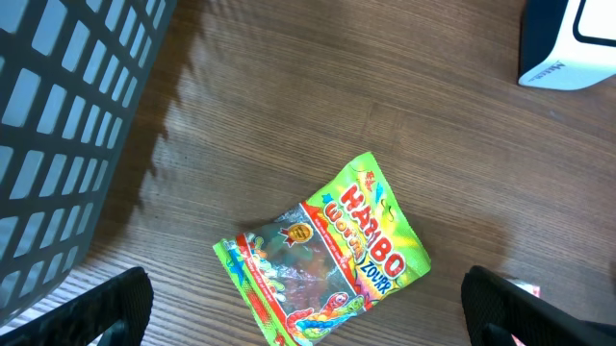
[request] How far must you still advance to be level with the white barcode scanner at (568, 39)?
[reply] Only counting the approach direction, the white barcode scanner at (568, 39) is forward of the fingertip plane by 0.255 m.
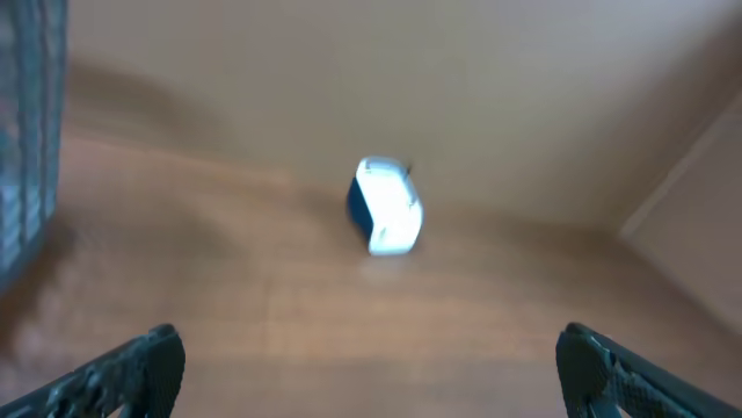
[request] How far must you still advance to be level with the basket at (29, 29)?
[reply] Only counting the approach direction, the basket at (29, 29) is forward of the fingertip plane by 0.198 m.
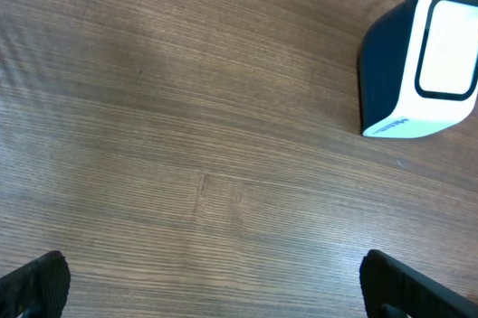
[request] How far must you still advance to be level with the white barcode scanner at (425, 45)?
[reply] Only counting the approach direction, the white barcode scanner at (425, 45) is forward of the fingertip plane by 0.193 m.
